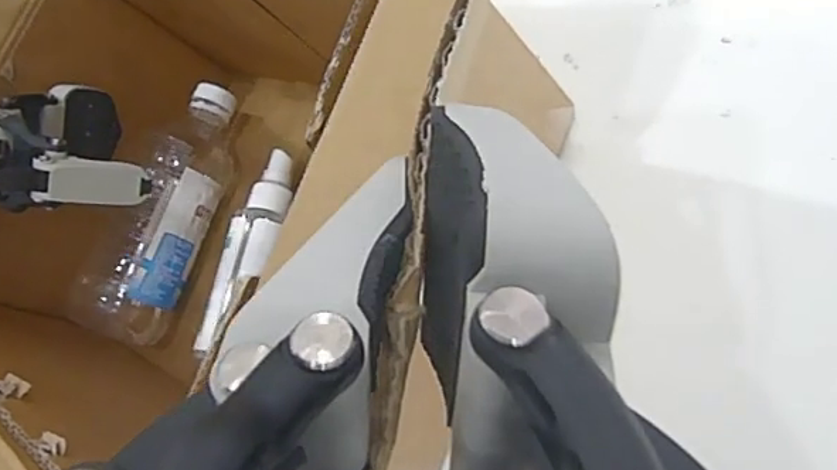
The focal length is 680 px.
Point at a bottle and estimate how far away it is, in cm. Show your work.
Position in the image: (146, 283)
Opposite edges: (110, 335), (231, 94)
Size in pixels = sqrt((231 - 110)^2 + (335 - 94)^2) = 270 px
True size: about 17.1 cm
Depth = focal length * true size / size in pixels = 680 * 17.1 / 270 = 43.1 cm
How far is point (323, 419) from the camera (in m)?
0.079
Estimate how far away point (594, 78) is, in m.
0.325
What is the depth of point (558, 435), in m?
0.071
